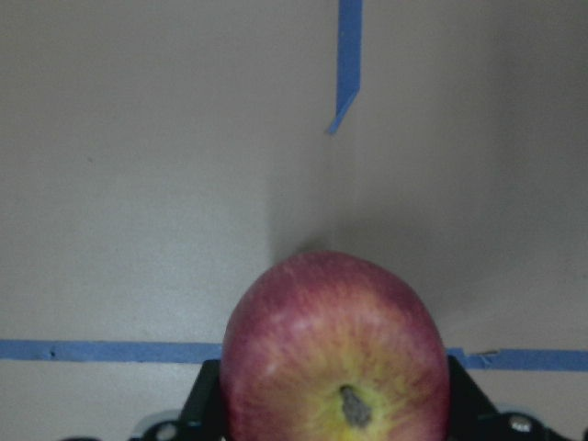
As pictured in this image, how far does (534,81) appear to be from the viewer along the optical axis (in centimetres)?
21.3

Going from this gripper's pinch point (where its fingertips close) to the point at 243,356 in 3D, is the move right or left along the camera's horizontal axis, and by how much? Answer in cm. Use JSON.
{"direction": "left", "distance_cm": 2.8}

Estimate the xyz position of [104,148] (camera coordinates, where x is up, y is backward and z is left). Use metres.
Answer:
(0.038, -0.227, 0.102)

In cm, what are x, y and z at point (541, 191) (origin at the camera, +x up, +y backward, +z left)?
(1.5, -21.7, -12.5)

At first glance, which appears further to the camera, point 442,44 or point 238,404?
point 442,44

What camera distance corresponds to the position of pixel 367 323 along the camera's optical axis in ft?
0.430

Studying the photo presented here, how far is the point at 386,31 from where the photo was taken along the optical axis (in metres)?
0.214

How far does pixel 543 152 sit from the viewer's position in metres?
0.215

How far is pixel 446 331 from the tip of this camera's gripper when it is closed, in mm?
93

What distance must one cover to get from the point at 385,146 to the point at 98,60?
0.156m

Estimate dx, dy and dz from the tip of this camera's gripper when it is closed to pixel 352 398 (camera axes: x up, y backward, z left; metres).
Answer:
(0.003, 0.028, -0.006)

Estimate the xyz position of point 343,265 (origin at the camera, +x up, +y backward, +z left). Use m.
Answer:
(-0.015, -0.146, -0.016)

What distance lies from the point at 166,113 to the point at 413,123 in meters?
0.128

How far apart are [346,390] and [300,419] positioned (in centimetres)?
1.6

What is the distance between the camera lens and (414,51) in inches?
8.43

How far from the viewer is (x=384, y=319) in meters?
0.132

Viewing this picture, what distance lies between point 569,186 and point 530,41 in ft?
0.247

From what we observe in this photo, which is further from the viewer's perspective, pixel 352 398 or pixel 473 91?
pixel 473 91

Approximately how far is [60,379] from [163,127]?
5.97 inches

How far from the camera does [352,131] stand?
21.9 cm

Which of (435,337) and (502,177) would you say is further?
(502,177)

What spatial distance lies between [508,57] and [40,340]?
0.289 m

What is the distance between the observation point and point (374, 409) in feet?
0.431

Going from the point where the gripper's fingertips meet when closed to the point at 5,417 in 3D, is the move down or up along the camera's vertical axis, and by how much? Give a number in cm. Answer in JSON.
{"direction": "down", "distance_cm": 5.5}

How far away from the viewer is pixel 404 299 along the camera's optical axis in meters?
0.140
